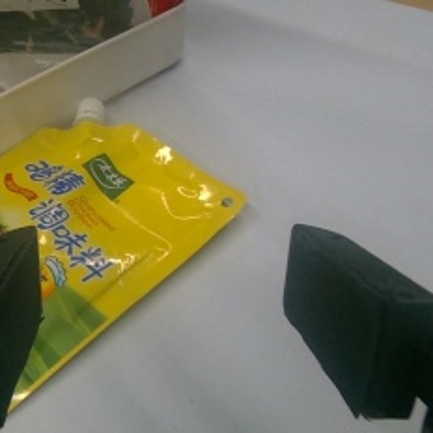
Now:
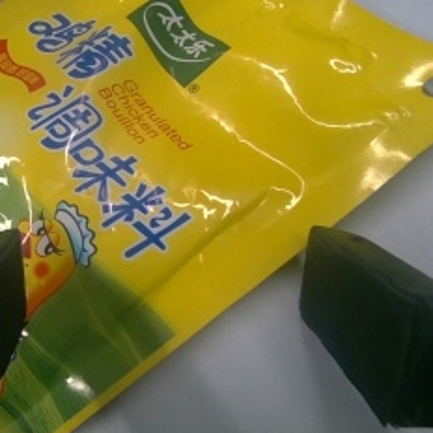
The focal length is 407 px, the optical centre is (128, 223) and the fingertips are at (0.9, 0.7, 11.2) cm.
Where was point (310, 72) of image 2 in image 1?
[173, 194]
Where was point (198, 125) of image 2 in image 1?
[119, 219]
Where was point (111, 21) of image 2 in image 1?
[72, 166]
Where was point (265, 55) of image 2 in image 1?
[153, 185]
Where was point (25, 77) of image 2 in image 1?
[25, 193]
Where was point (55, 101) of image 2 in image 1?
[43, 206]
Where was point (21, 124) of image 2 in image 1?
[24, 217]
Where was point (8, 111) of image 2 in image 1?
[16, 210]
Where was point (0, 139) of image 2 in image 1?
[13, 224]
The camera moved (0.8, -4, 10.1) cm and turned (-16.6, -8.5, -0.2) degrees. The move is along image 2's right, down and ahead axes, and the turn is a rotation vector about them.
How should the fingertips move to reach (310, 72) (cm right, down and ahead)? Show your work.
Same point in image 1: (173, 194)
Lens distortion: small
With the camera's turn undone = (173, 194) rotated by (16.6, 8.5, 0.2) degrees = (242, 67)
Disparity in x = 242 - 310 = -68 px
Pixels from centre = 242 - 128 = 114 px
Depth = (focal length * move right - pixels from centre * move ahead) / disparity = (407 * 0.8 - 114 * 10.1) / (-68) = (325.6 - 1151.4) / (-68) = -825.8 / (-68) = 12.1 cm
Right of the camera = (x - centre x) * depth / focal length = (310 - 128) * 12.1 / 407 = 5.4 cm
Down from the camera = (y - centre y) * depth / focal length = (72 - 223) * 12.1 / 407 = -4.5 cm
From the fingertips = (right, down, depth) - fingertips = (5.4, -4.5, 12.1) - (0.9, 0.7, 11.2) = (4.5, -5.2, 0.9) cm
Between the fingers? no
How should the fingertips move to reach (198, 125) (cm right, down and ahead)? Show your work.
Same point in image 1: (119, 219)
Lens distortion: small, but the point shifts too little to triangulate reliably
Depth ≈ 11.8 cm
Right of the camera = (x - centre x) * depth / focal length = (198 - 128) * 11.8 / 407 = 2.0 cm
Down from the camera = (y - centre y) * depth / focal length = (125 - 223) * 11.8 / 407 = -2.8 cm
From the fingertips = (right, down, depth) - fingertips = (2.0, -2.8, 11.8) - (0.9, 0.7, 11.2) = (1.1, -3.5, 0.6) cm
Between the fingers? no
